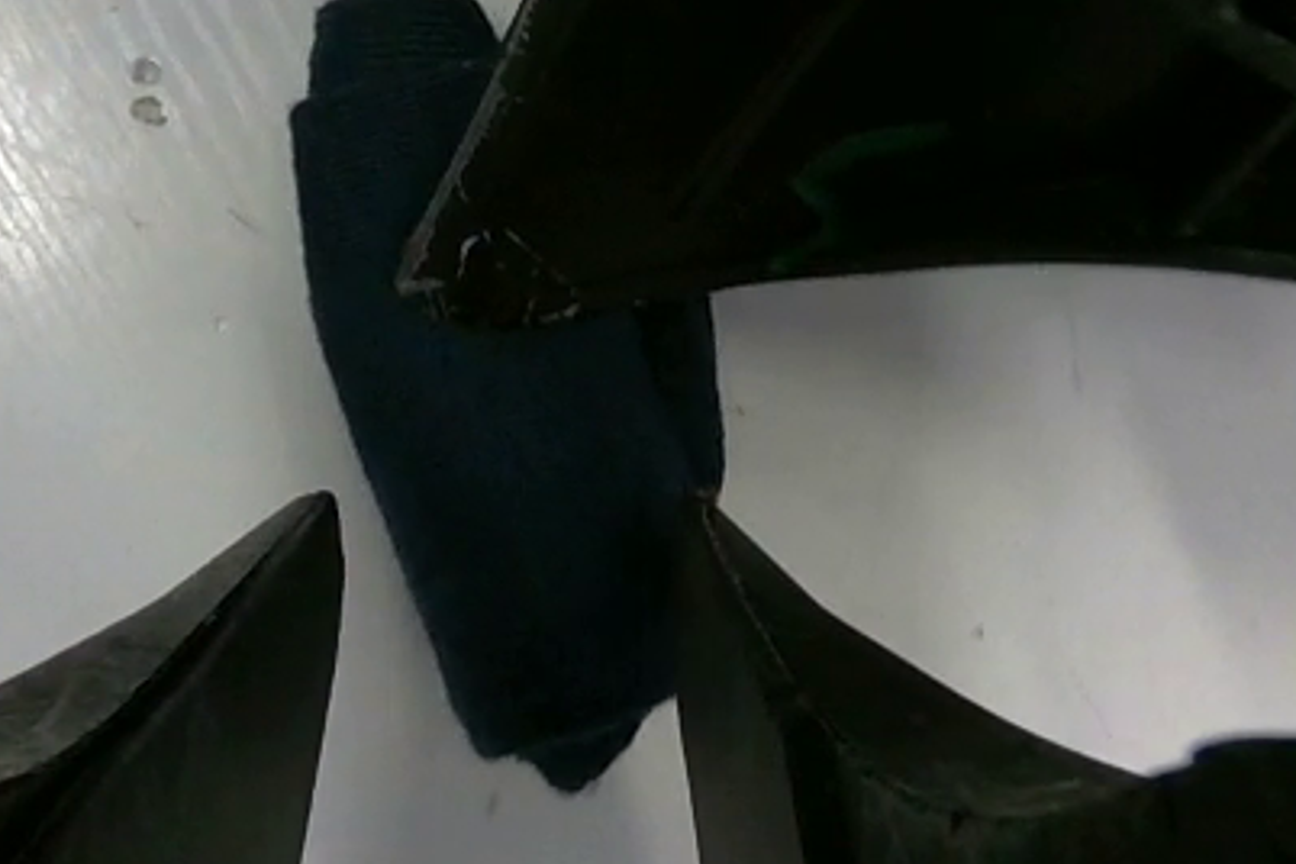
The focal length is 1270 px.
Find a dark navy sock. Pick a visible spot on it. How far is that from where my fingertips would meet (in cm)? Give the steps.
Where the fingertips would meet: pixel (500, 528), depth: about 14.9 cm
Dark navy sock: pixel (536, 459), depth: about 16.1 cm
Ahead = object depth - fingertip depth = 16.1 - 14.9 = 1.2 cm
Right of the fingertips: about 0.4 cm
Down from the fingertips: about -0.7 cm
Total distance = sqrt(ahead^2 + right^2 + down^2) = sqrt(1.2^2 + 0.4^2 + (-0.7)^2) = 1.4 cm
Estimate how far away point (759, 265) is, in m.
0.139
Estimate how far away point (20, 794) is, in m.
0.066
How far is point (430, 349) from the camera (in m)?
0.161
